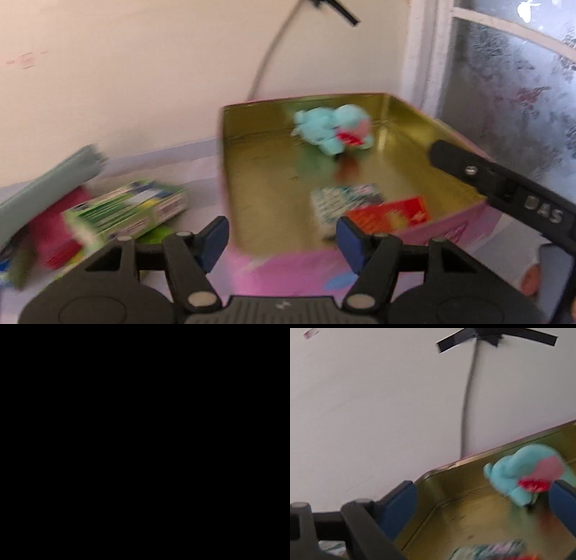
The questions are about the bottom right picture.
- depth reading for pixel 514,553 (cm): 21
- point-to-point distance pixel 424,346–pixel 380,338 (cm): 8
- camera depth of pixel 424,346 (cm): 47
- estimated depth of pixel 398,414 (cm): 51
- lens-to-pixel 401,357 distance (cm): 48
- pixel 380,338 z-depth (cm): 48
